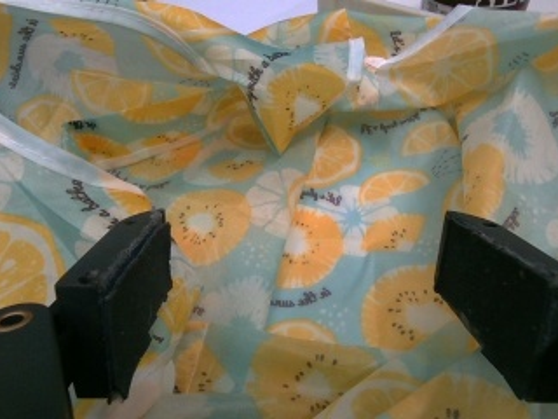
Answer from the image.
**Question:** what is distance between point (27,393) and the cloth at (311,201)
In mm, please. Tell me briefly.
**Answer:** Estimated: 153 millimetres.

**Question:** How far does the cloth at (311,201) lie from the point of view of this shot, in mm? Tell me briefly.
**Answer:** About 190 millimetres from the camera.

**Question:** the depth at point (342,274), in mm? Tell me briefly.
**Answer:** Point (342,274) sits about 159 millimetres away.

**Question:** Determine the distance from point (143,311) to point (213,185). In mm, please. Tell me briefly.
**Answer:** It's about 118 millimetres.

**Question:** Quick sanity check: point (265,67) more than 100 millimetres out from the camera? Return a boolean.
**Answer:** true

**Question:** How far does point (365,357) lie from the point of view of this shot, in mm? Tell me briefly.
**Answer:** Its depth is about 125 millimetres.

